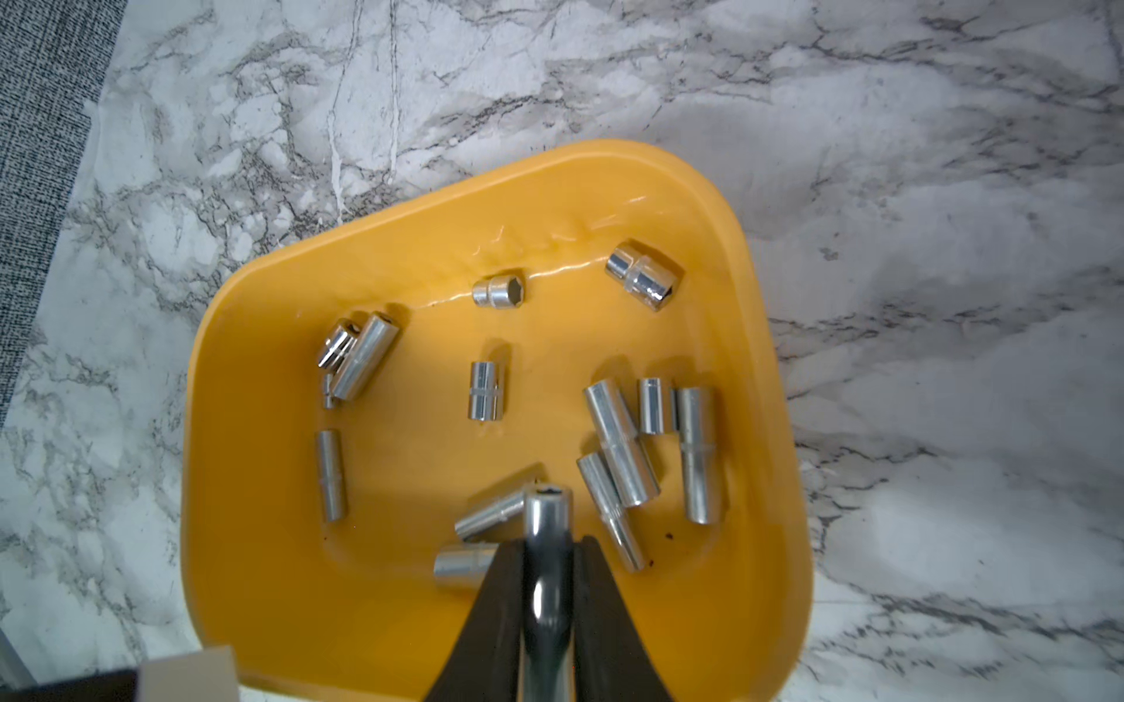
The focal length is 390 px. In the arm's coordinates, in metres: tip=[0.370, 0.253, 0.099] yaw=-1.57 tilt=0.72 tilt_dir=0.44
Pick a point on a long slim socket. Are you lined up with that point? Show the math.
Long slim socket: at (590, 464)
Going straight down, the gripper lands at: (552, 566)
Offset right in the picture ≈ -0.010 m, ignoring height (the point only appears right of the landing spot because of the viewpoint)
Offset up in the picture ≈ 0.015 m
Picture right, in the arm's axes = (cos(yaw), sin(yaw)) = (cos(-1.57), sin(-1.57)) = (0.001, -1.000)
Picture up, in the arm's axes = (-sin(yaw), cos(yaw)) = (1.000, 0.001)
Move = offset right × picture right + offset up × picture up = -0.010 × (0.001, -1.000) + 0.015 × (1.000, 0.001) = (0.015, 0.010) m
New position = tip + move = (0.370, 0.253) + (0.015, 0.010) = (0.385, 0.263) m
Length of the move = √(0.015² + 0.010²) = 0.018 m
Lined up (within 0.02 m)? 0.018 < 0.02, so yes
